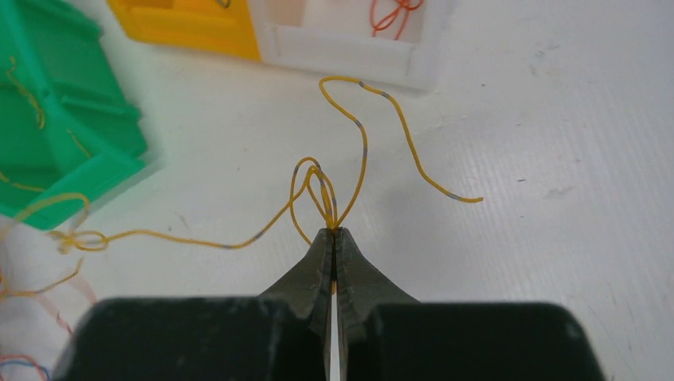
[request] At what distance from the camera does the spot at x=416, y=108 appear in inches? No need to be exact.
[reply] 10
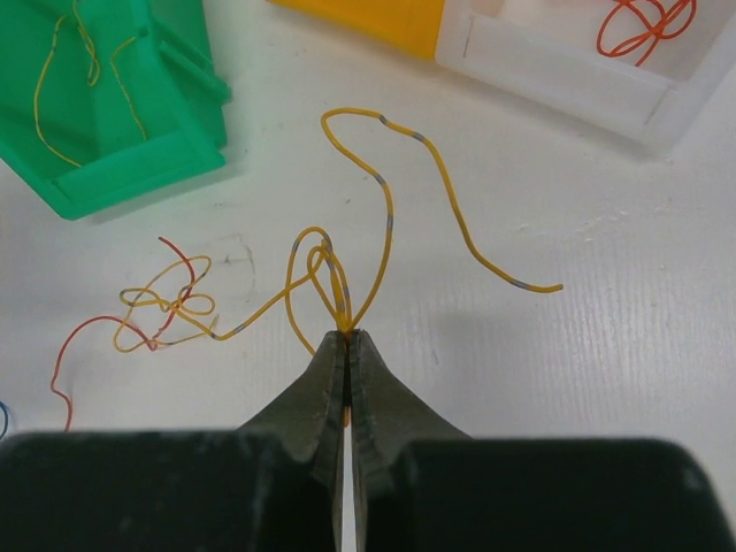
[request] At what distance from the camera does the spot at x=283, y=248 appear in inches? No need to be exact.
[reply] 12
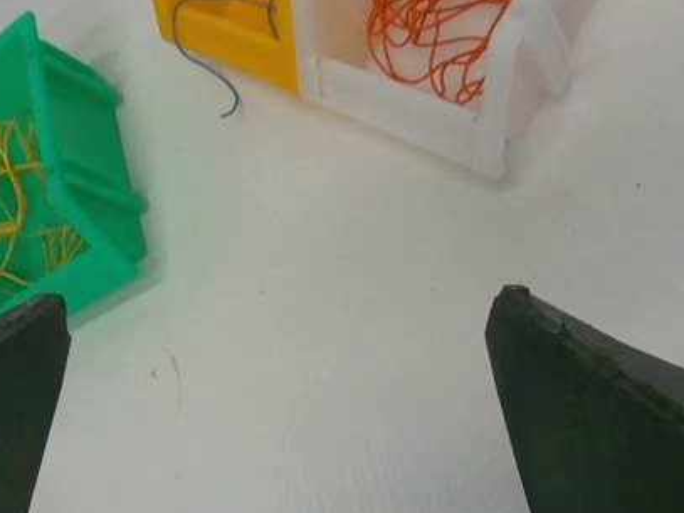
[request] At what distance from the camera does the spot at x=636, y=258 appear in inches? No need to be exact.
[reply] 13
